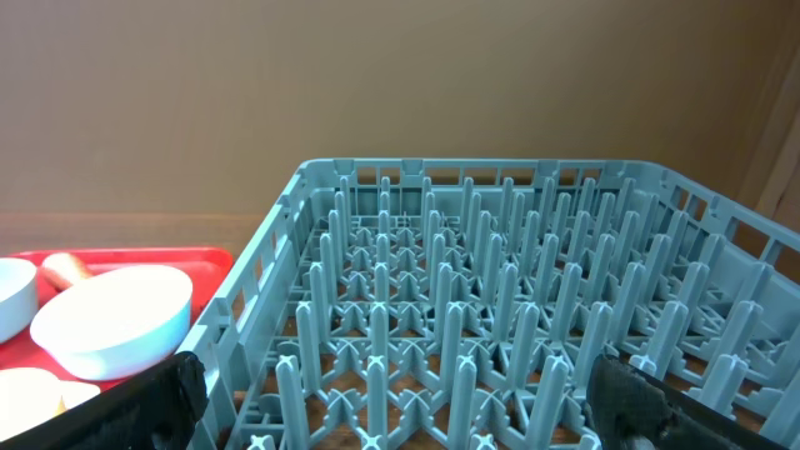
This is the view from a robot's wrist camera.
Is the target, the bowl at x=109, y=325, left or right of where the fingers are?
Left.
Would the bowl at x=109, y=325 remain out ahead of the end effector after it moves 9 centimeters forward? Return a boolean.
True
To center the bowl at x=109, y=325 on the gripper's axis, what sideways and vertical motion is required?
24.7 centimeters left, then 15.1 centimeters down.
